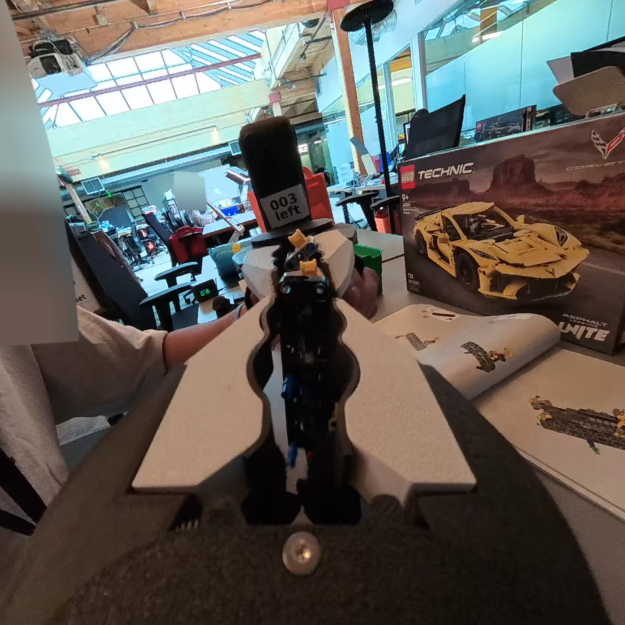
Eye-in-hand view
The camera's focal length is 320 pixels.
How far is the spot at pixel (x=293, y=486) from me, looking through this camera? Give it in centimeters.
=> 31.4
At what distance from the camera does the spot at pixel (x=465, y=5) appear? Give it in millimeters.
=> 4618
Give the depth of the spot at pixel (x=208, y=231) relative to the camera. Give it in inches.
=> 121.1
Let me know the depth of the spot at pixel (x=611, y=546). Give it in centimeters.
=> 22.0
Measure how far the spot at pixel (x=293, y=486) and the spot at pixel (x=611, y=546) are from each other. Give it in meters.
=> 0.254
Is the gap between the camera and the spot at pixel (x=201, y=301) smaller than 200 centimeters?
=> yes
